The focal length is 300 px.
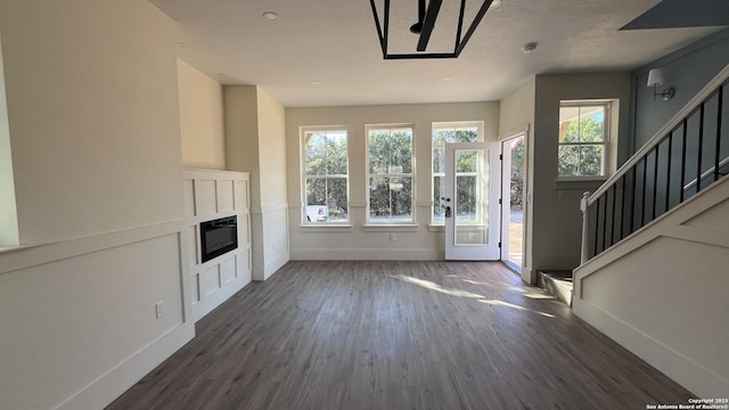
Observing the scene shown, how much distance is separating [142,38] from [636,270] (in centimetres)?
416

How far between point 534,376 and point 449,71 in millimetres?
3179

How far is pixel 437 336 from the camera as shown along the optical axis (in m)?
2.68

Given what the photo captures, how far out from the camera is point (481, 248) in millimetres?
5125

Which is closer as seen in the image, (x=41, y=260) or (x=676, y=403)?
(x=41, y=260)

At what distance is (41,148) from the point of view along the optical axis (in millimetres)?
1543

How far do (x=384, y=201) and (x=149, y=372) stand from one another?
3987mm

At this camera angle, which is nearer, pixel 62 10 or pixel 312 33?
pixel 62 10

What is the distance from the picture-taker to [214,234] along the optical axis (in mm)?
3402

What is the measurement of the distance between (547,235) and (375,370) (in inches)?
119

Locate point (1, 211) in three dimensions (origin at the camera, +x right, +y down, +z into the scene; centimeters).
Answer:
(-172, 3, 144)

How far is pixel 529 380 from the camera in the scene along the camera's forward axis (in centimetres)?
206

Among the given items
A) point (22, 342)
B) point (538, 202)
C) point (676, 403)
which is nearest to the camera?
point (22, 342)

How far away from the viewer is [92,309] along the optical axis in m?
1.80

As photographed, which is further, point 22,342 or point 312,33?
point 312,33

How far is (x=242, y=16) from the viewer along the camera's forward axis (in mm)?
2422

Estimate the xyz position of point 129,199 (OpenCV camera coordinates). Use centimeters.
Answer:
(-160, -3, 206)

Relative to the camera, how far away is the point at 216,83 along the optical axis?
3.93 m

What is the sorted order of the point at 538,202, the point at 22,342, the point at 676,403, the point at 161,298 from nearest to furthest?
the point at 22,342, the point at 676,403, the point at 161,298, the point at 538,202

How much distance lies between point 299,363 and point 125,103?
86.6 inches

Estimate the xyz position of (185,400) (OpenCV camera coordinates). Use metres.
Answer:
(-1.14, 1.24, 1.92)

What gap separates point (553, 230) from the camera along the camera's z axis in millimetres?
3967

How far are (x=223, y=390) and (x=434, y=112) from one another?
4.74 m
